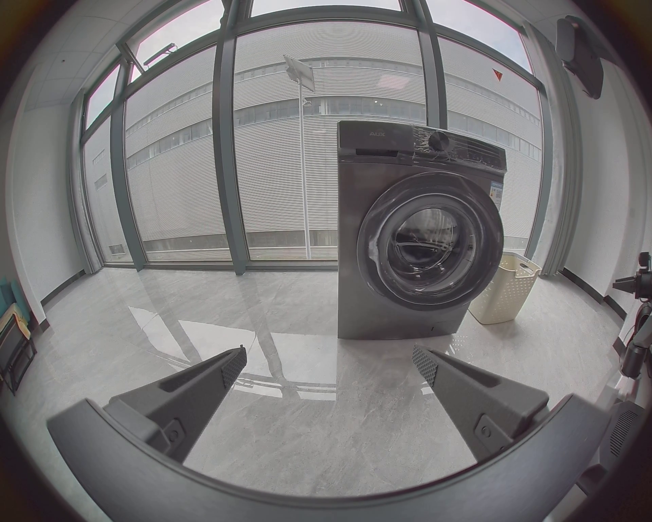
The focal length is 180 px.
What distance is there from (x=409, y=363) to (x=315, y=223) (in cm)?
108.1

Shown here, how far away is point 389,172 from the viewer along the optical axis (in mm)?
461

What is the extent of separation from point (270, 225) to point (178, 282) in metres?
0.969

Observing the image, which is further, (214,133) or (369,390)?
(214,133)

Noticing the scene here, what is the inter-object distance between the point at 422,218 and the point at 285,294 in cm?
90.0

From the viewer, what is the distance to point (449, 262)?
0.581 m

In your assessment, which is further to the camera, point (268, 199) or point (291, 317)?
point (268, 199)

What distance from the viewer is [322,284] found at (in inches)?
48.12

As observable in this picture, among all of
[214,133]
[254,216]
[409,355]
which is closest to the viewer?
[409,355]

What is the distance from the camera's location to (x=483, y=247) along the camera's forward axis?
1.709ft

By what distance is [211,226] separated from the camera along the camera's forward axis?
136.9cm

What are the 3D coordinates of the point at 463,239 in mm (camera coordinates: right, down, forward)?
(490, -75, 530)

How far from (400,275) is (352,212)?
29.0 cm

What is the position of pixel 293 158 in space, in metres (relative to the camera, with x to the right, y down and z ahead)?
(-0.223, -0.716, 1.136)

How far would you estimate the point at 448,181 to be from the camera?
446 millimetres

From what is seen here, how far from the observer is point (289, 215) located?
1315 millimetres

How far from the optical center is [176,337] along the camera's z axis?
732 millimetres

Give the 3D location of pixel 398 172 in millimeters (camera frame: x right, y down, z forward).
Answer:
(213, -253, 458)

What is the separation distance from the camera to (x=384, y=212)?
51.3 cm

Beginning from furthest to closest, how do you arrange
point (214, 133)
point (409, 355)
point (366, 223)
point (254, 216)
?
point (254, 216) → point (214, 133) → point (409, 355) → point (366, 223)

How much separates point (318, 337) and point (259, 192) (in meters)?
1.092

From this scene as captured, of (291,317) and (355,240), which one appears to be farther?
(291,317)

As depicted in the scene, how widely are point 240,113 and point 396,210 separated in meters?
1.343
